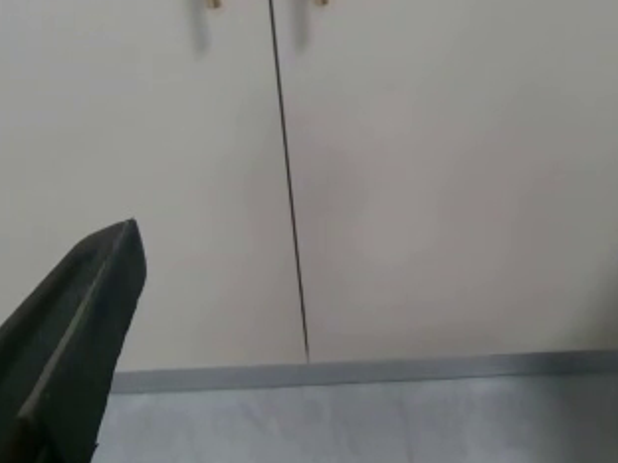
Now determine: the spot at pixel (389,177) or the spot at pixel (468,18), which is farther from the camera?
I'd go with the spot at pixel (389,177).
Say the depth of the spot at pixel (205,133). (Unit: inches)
About 23.5 inches from the camera.
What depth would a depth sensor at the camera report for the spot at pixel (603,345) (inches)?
About 31.1 inches from the camera.
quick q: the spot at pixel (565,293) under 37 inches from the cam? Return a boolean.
True
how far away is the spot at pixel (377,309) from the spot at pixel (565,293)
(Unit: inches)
Estimated: 8.7 inches.
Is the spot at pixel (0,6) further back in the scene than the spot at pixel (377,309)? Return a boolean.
False
